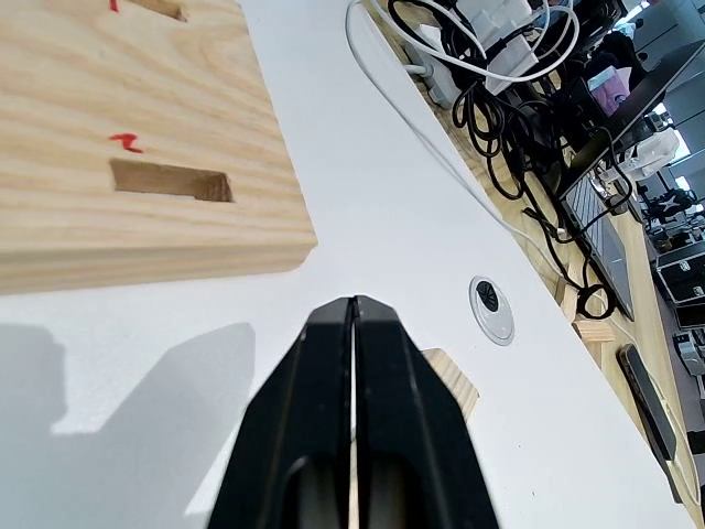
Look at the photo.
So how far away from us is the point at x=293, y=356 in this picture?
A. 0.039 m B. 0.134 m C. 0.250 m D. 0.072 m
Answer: D.
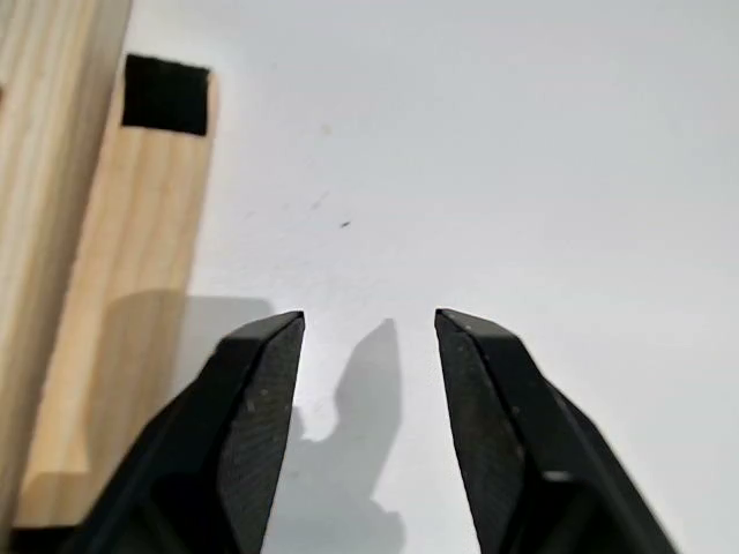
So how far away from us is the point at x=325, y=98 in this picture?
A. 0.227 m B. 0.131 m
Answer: B.
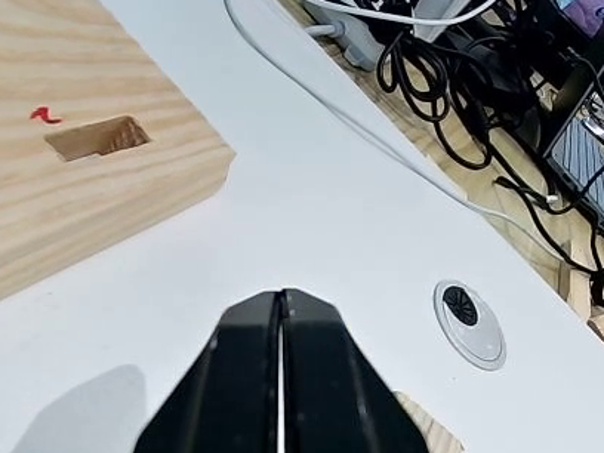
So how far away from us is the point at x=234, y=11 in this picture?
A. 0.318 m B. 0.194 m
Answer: A.
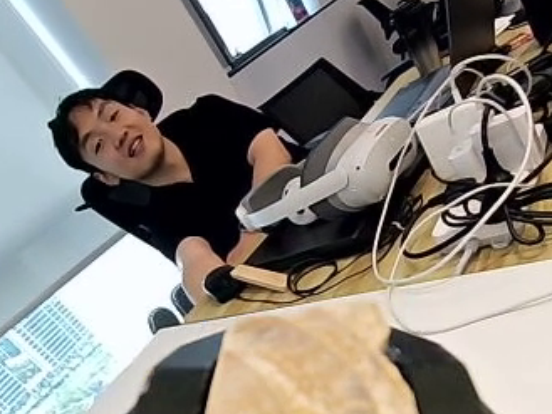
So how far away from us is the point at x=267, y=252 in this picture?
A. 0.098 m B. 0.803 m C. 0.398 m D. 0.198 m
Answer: B.
